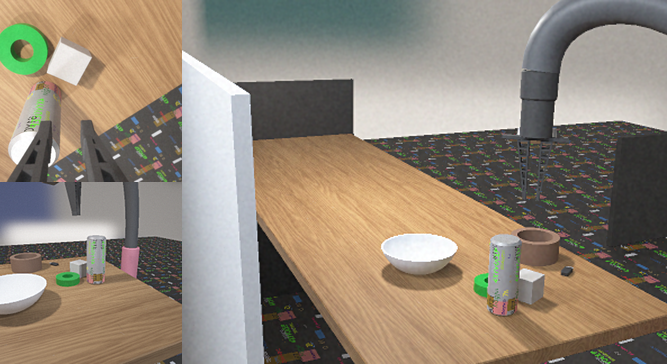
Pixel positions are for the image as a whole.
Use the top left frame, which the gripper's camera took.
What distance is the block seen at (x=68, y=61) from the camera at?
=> Depth: 23.4 cm.
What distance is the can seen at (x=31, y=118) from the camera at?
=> Depth: 19.2 cm.
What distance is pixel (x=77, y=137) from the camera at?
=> Depth: 34.6 cm.
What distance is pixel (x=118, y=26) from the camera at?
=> Depth: 26.7 cm.
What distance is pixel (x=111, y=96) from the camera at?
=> Depth: 31.7 cm.
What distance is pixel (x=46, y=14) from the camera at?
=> Depth: 24.6 cm.
